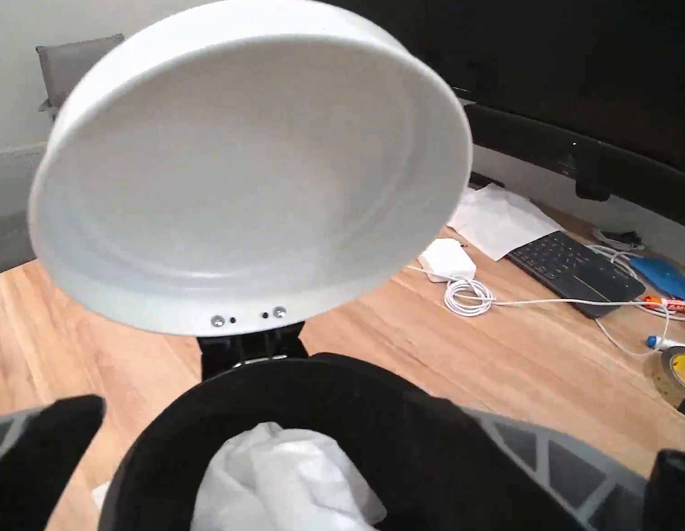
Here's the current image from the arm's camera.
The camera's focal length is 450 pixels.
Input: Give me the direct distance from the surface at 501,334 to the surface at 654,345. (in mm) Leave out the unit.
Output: 228
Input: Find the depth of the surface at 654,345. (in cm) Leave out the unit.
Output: 63.4
